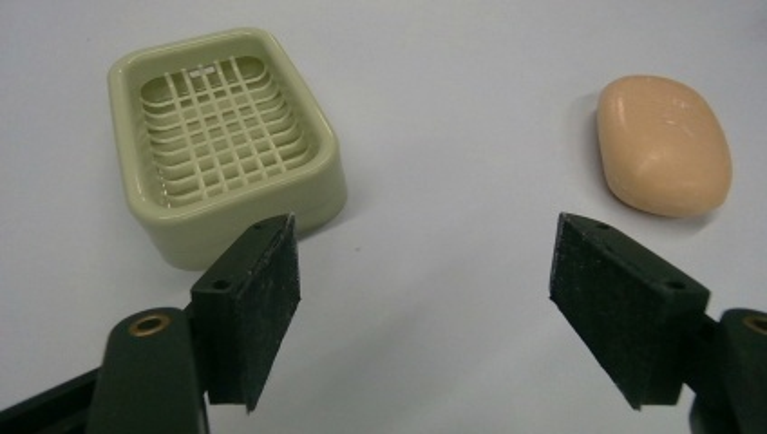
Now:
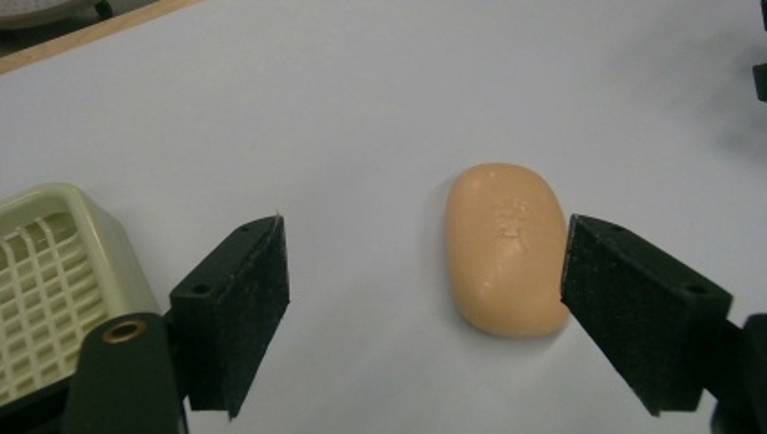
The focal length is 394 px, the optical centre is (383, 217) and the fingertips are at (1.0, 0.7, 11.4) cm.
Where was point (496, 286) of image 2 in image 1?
[653, 169]
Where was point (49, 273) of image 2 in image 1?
[242, 107]
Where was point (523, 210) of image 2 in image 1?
[682, 107]
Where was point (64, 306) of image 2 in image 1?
[261, 136]
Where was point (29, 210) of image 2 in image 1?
[228, 48]
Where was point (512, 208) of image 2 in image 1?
[671, 105]
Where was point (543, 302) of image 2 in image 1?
[705, 181]
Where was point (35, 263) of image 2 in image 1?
[229, 97]
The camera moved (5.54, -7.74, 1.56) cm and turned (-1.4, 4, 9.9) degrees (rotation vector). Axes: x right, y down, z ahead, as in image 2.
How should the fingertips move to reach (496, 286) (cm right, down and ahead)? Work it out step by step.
Match in image 1: (653, 169)
Lens distortion: small
With the camera's turn undone = (653, 169) rotated by (1.4, -4, -9.9) degrees = (603, 120)
Parallax in y = 120 - 286 = -166 px
Pixels from centre = 120 - 217 = -97 px
Depth = (focal length * move down - pixels from centre * move ahead) / parallax = (394 * (-7.74) - (-97) * 1.56) / (-166) = (-3049.56 - (-151.32)) / (-166) = -2898.24 / (-166) = 17.5 cm
Right of the camera = (x - centre x) * depth / focal length = (496 - 383) * 17.5 / 394 = 5.0 cm
Down from the camera = (y - centre y) * depth / focal length = (286 - 217) * 17.5 / 394 = 3.1 cm
Offset = (right, down, depth) - fingertips = (5.0, 3.1, 17.5) - (1.0, 0.7, 11.4) = (4.0, 2.4, 6.1) cm
Between the fingers? no
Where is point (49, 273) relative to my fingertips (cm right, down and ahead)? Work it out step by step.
Match in image 1: (242, 107)
Lens distortion: small
With the camera's turn undone = (242, 107) rotated by (1.4, -4, -9.9) degrees = (191, 122)
Parallax in y = 122 - 273 = -151 px
Pixels from centre = 122 - 217 = -95 px
Depth = (focal length * move down - pixels from centre * move ahead) / parallax = (394 * (-7.74) - (-95) * 1.56) / (-151) = (-3049.56 - (-148.2)) / (-151) = -2901.36 / (-151) = 19.2 cm
Right of the camera ~ -16.5 cm
Down from the camera ~ 2.8 cm
Offset = (right, down, depth) - fingertips = (-16.5, 2.8, 19.2) - (1.0, 0.7, 11.4) = (-17.5, 2.1, 7.8) cm
Between the fingers? no
